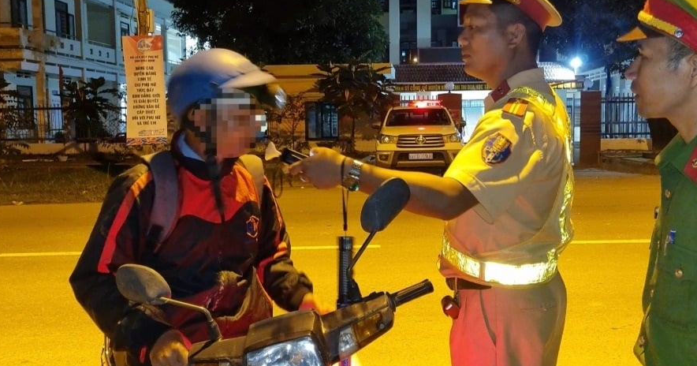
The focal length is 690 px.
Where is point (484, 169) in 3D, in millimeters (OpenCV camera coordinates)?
(400, -38, 2029)

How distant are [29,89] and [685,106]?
30052mm

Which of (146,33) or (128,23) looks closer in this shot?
(146,33)

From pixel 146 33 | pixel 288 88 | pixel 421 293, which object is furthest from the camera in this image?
pixel 288 88

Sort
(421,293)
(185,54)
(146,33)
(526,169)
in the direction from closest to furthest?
(421,293), (526,169), (146,33), (185,54)

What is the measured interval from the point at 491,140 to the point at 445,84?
24.7 m

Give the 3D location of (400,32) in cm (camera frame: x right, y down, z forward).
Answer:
(323, -939, 4305)

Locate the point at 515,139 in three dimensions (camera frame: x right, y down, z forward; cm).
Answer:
(50, -13, 208)

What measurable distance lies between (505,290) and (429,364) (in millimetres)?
2295

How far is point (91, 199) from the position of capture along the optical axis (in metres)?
12.6

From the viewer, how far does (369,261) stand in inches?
283

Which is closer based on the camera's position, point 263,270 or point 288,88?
point 263,270

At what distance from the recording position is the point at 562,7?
20599 mm

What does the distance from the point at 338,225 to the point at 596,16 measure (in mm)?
13714

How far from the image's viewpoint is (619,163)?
58.5 feet

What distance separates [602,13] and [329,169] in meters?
19.6

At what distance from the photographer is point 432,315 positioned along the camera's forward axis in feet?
17.5

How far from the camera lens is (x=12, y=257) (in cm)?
779

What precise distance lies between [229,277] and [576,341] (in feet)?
11.2

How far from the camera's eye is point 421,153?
14780 millimetres

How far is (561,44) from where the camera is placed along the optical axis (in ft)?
76.3

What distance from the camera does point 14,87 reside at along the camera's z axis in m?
27.1

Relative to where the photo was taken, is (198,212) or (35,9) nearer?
(198,212)
